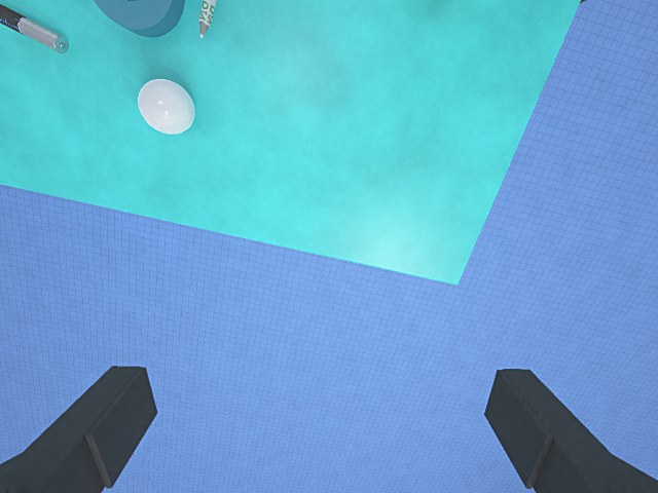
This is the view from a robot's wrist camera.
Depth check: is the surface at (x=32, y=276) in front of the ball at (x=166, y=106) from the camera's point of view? No.
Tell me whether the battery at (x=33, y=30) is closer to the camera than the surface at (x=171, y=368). Yes.
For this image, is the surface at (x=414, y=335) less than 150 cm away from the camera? Yes.
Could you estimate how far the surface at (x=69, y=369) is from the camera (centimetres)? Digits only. 115.1
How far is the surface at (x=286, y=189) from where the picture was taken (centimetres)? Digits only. 29.8
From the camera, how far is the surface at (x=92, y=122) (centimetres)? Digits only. 27.7
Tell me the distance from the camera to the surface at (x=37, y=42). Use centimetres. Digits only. 25.5
